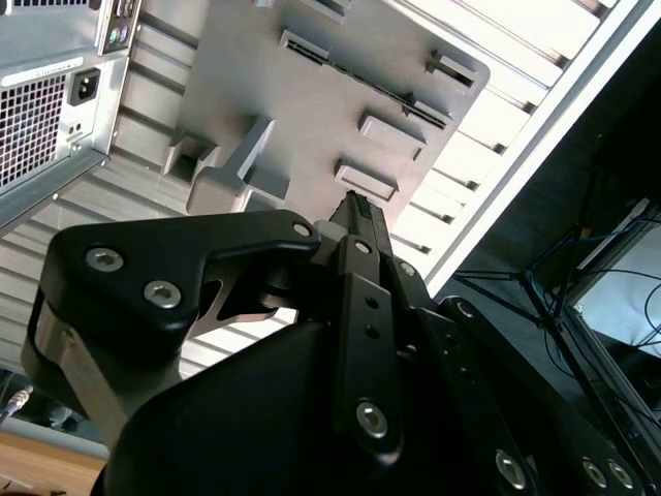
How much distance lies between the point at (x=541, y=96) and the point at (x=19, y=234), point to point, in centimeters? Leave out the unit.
52.3
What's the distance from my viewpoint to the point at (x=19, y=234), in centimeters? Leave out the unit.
42.7
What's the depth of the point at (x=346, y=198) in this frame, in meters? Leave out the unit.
0.166
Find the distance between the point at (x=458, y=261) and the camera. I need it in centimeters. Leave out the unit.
42.4
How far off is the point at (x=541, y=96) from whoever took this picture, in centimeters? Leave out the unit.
33.5
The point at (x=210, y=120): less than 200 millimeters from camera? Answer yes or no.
no
